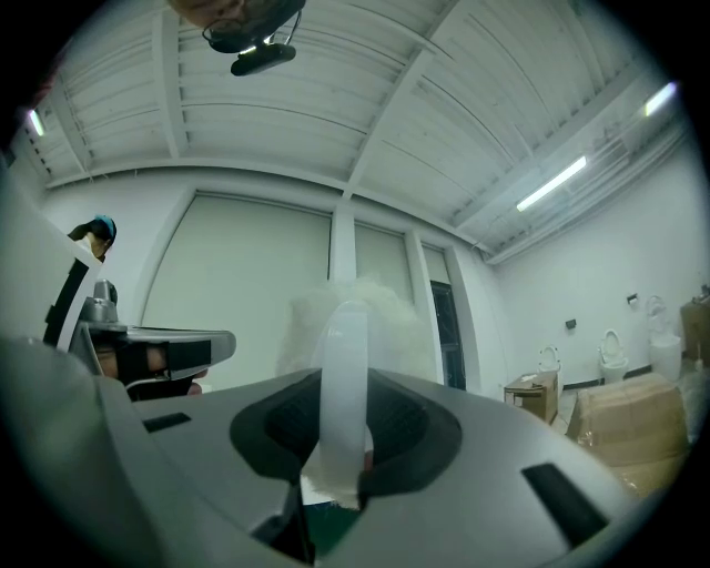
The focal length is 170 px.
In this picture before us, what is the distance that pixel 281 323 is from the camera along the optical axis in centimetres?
115.9

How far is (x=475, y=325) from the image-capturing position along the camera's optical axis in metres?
1.82

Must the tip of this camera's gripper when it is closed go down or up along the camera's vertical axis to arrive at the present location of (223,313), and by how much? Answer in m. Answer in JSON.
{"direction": "down", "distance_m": 0.153}

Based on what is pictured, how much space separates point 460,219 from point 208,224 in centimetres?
295.3

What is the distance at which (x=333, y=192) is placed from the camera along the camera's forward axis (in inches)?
64.45

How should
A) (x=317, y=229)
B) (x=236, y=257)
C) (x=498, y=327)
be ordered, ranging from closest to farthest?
(x=236, y=257) → (x=317, y=229) → (x=498, y=327)

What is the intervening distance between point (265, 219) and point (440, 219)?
2167 mm

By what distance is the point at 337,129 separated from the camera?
1.13 meters

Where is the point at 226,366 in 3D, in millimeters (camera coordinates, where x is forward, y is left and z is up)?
(880, 840, -542)

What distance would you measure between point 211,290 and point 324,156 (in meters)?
1.51

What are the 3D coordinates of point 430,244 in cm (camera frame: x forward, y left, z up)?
(234.5, -113.7, 59.2)

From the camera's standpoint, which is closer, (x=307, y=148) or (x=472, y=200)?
(x=307, y=148)

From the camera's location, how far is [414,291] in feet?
5.92

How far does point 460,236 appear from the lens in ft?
7.62

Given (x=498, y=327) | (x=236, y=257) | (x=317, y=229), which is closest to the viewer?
(x=236, y=257)

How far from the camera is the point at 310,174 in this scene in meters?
1.37

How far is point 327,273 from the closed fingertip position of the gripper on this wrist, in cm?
140.3

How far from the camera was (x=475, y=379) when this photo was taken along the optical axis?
1.59 m

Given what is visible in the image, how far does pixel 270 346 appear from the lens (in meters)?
1.06

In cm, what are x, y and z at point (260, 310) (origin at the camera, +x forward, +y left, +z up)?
(112.7, 69.2, -18.9)

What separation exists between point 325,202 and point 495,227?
108.51 inches

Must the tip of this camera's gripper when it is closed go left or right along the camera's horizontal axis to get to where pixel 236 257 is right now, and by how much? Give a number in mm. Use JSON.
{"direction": "left", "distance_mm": 940}

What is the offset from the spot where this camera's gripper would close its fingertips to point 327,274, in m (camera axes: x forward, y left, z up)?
(1.369, 0.233, 0.139)

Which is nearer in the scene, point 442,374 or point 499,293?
point 442,374

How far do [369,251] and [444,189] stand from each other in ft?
4.00

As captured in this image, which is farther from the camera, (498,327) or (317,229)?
(498,327)

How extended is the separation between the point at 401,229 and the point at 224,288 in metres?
1.97
